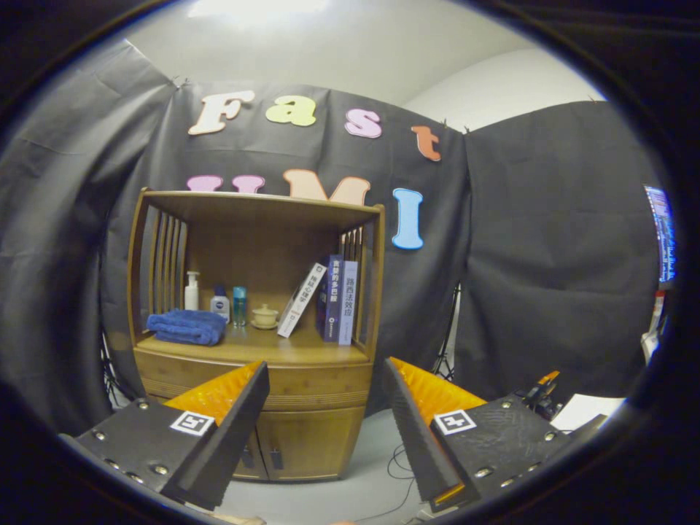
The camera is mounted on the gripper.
<question>The white book located at (302, 300) and the flat wooden countertop located at (266, 350): which is further from the camera?</question>
<answer>The white book</answer>
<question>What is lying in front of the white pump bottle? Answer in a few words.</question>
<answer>A folded blue towel</answer>
<question>Check: the black cloth wall located at (536, 255) nearer than 2000 millimeters to camera? (yes/no)</question>
<answer>Yes</answer>
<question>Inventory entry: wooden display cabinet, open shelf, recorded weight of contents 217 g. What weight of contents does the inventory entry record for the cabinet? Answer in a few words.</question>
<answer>217 g</answer>
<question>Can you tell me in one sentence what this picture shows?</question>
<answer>A fisheye view shows two black and orange gripper fingers in front of a wooden cabinet holding household items, with colorful letters on black fabric behind it.</answer>
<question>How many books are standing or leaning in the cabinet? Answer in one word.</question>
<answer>Three</answer>
